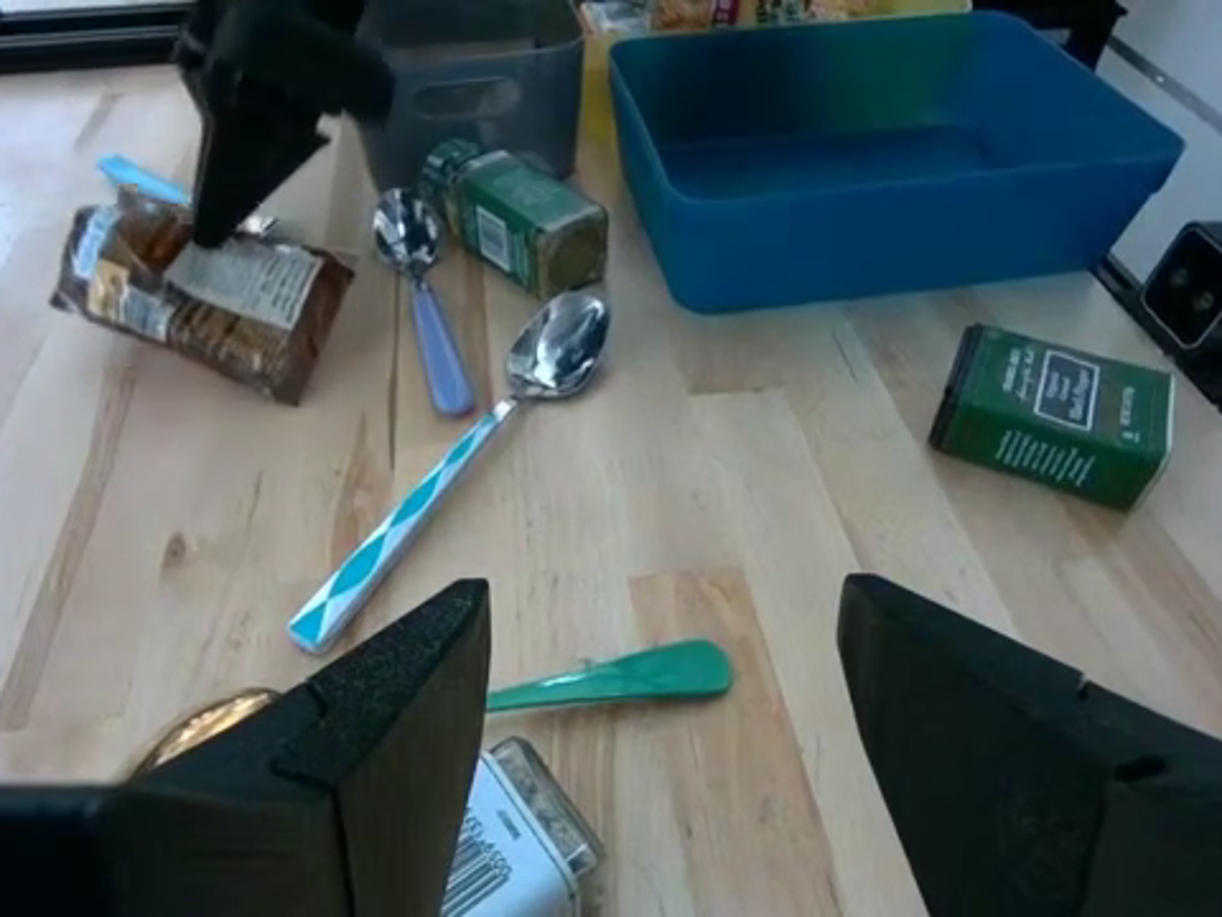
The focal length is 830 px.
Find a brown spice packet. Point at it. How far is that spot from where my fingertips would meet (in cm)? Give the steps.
Where the fingertips would meet: pixel (669, 610), depth ≈ 11.0 cm
Brown spice packet: pixel (238, 304), depth ≈ 37.2 cm
Ahead = object depth - fingertip depth = 37.2 - 11.0 = 26.2 cm
Right of the fingertips ≈ -17.1 cm
Down from the fingertips ≈ -9.2 cm
Total distance = √(ahead² + right² + down²) = √(26.2² + (-17.1)² + (-9.2)²) = 32.6 cm
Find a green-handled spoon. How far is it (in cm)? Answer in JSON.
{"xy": [678, 671], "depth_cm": 27.4}
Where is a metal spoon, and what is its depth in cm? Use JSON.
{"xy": [553, 357], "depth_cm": 36.8}
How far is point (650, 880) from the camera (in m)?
0.238
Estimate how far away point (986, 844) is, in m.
0.074
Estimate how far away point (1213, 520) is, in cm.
32.3
